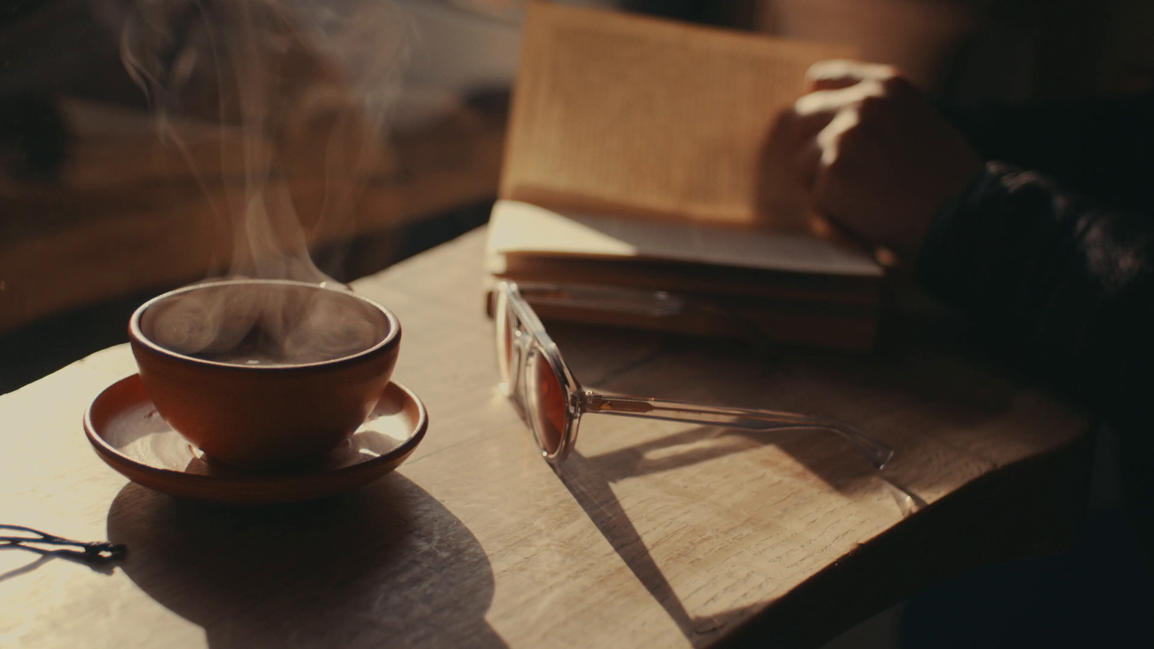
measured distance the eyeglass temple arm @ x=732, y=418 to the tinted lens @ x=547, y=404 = 7.9 centimetres.
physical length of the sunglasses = 16.8 centimetres.
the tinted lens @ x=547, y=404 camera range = 43.7 centimetres.
